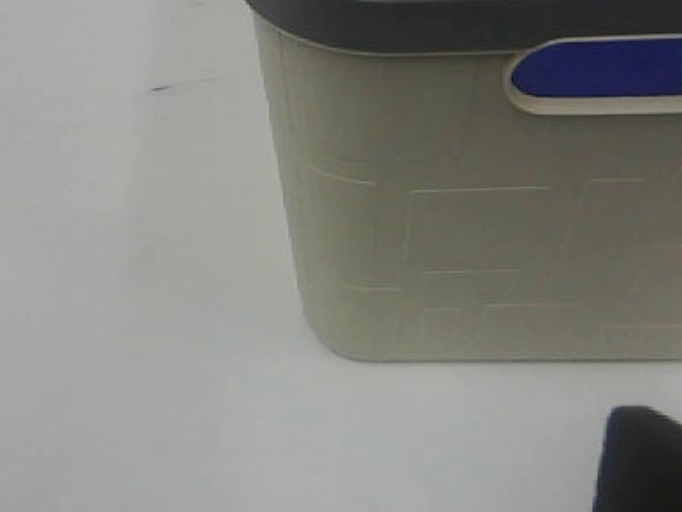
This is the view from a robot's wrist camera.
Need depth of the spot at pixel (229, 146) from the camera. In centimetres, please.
About 50.7 centimetres from the camera.
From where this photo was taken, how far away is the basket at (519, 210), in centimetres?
Roughly 31.4 centimetres.
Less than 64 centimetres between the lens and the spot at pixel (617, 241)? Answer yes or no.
Yes
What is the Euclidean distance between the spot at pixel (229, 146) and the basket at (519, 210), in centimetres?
approx 23.6 centimetres
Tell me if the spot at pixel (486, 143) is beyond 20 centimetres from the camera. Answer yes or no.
Yes
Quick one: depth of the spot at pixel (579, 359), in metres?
Roughly 0.414 metres.
